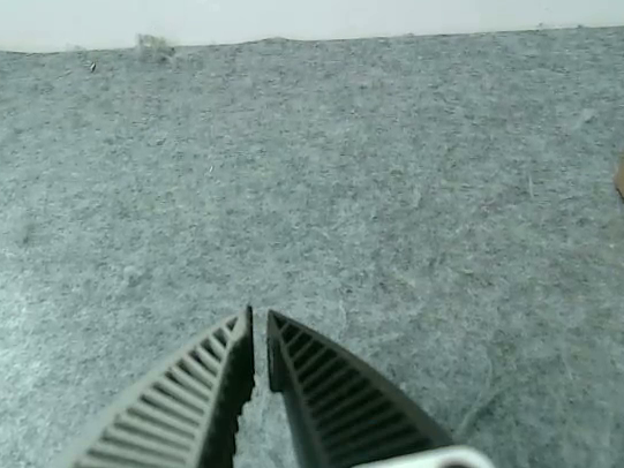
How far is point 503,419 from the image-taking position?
0.200 meters

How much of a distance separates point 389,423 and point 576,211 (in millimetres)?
220

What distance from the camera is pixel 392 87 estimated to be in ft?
1.147

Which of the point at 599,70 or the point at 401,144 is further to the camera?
the point at 599,70

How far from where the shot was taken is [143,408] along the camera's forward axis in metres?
0.089

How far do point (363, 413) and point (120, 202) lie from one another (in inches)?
9.50

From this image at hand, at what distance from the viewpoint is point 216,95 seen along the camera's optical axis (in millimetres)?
357

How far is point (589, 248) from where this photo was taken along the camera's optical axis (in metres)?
0.249

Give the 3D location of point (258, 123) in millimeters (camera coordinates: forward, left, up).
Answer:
(332, 34, 70)

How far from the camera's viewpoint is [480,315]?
0.229 meters

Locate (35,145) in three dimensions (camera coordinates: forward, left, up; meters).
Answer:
(0.337, 0.178, 0.057)

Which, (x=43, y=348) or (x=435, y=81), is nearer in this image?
(x=43, y=348)

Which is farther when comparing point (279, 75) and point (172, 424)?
point (279, 75)

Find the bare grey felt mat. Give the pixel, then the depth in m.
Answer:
(405, 163), 0.298 m

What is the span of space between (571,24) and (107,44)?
1.178 ft

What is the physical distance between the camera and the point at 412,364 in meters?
0.218

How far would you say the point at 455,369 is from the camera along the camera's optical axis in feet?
0.704

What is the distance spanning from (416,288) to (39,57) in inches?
13.93
